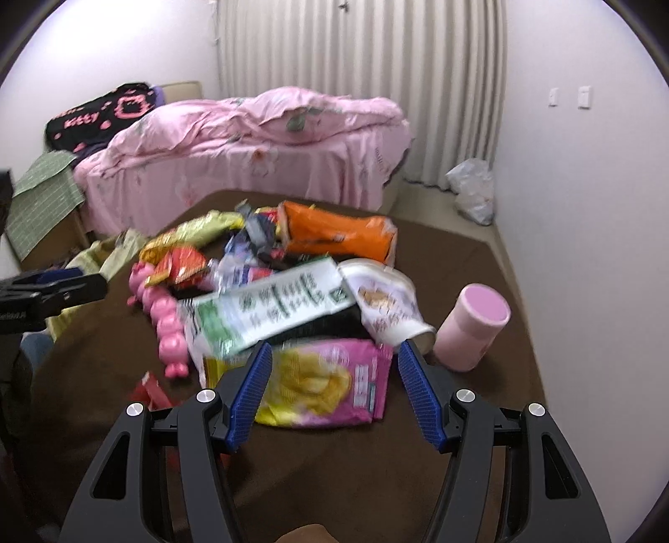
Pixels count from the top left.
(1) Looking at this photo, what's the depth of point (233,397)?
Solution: 77 mm
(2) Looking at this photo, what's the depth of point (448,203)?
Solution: 1815 mm
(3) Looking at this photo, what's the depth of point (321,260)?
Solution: 245 mm
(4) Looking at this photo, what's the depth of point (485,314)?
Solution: 183 mm
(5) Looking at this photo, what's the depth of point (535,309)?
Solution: 785 mm
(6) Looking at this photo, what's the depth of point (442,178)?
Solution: 1995 mm
